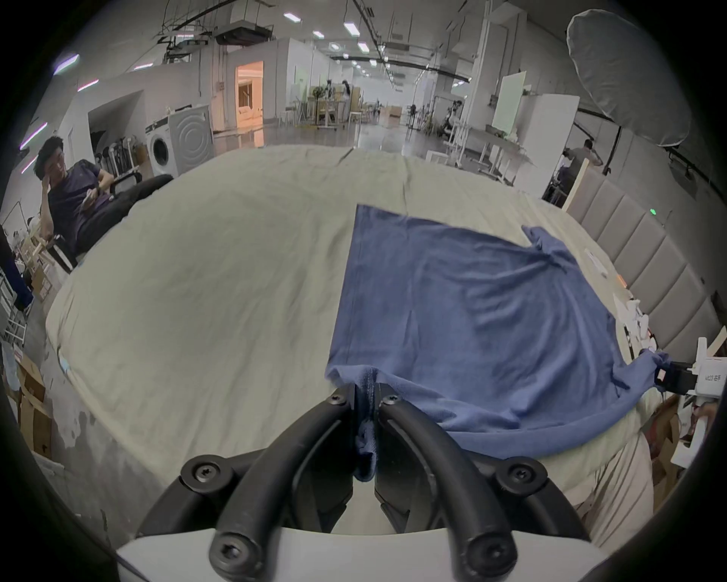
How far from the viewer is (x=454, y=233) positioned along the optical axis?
40.3 centimetres

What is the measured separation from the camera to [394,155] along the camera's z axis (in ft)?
2.75

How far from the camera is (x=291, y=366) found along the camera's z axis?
7.97 inches

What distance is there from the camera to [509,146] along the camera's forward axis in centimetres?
229.9

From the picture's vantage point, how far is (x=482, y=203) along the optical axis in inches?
22.62

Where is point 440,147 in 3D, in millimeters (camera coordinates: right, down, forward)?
(1763, -3298, 4015)

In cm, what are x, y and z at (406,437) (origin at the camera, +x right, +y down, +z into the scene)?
(1.5, 5.1, 6.4)

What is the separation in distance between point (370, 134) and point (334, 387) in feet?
17.34

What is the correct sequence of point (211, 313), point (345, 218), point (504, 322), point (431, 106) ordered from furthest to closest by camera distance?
point (431, 106), point (345, 218), point (504, 322), point (211, 313)

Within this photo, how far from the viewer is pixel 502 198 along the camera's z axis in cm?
66.5

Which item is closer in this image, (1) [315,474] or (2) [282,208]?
(1) [315,474]

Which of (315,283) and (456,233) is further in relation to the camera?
(456,233)

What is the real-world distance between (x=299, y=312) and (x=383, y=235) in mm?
202

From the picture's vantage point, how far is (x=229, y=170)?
1.944 ft

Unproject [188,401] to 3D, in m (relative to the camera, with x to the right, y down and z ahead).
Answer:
(-0.180, 0.112, 0.154)

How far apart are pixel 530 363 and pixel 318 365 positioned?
27.5 cm

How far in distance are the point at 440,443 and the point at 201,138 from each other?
2865 mm

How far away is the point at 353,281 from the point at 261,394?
0.586 ft

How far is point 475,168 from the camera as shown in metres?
3.19

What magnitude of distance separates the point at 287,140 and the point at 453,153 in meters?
3.46

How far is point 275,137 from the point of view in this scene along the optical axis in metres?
3.57

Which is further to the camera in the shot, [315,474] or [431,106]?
[431,106]

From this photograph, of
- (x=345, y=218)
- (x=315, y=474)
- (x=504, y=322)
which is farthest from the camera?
(x=345, y=218)
